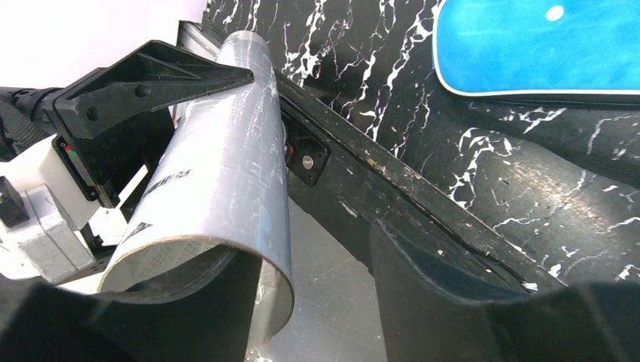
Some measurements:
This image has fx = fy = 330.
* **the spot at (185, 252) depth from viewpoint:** 14 centimeters
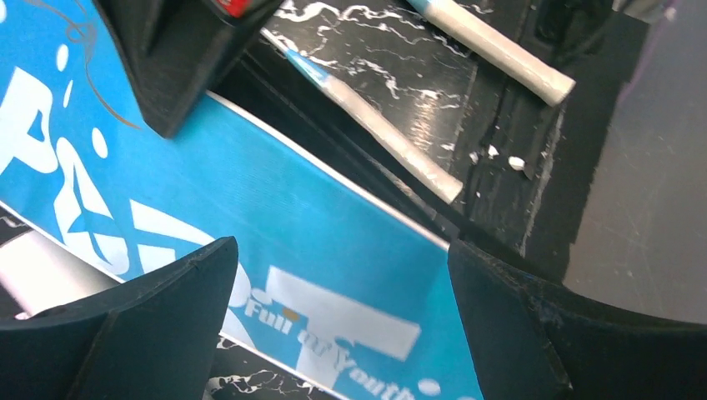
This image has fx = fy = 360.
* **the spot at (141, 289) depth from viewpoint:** 9 centimeters
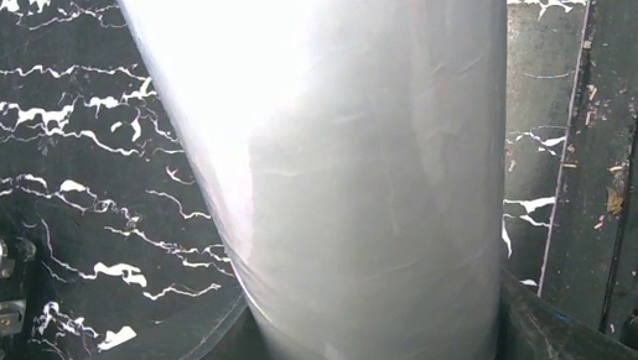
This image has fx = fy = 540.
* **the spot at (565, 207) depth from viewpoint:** 28 centimeters
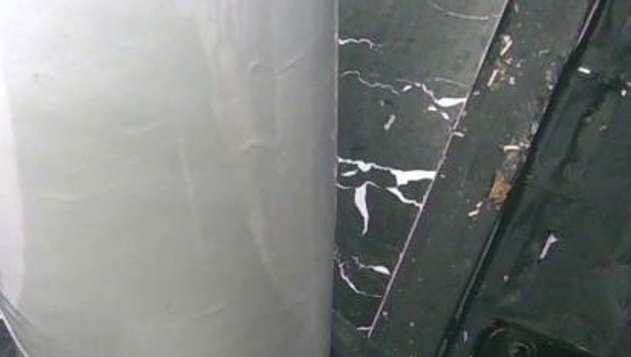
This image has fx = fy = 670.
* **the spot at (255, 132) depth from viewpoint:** 8 centimeters
